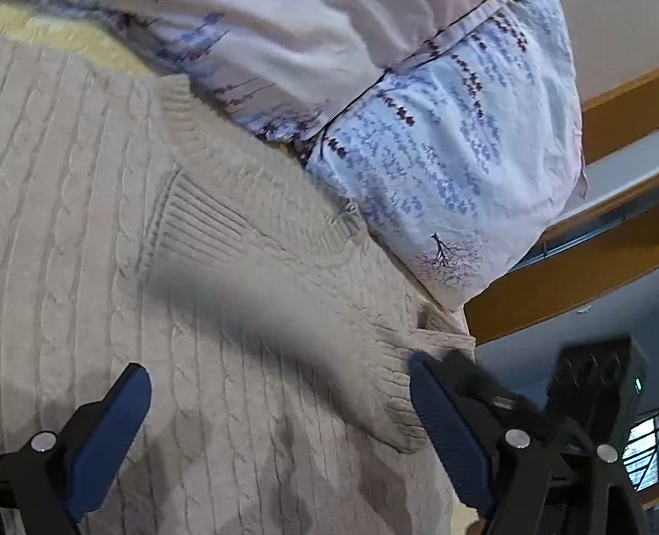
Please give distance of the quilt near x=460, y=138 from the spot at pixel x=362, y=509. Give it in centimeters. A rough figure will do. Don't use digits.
Thirty-two centimetres
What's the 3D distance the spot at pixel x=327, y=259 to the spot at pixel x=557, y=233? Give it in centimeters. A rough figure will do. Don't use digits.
Seventy-nine centimetres
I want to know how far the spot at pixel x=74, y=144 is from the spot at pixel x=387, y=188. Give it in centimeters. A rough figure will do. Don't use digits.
Twenty-five centimetres
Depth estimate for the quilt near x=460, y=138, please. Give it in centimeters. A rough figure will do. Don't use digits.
Thirty-one centimetres
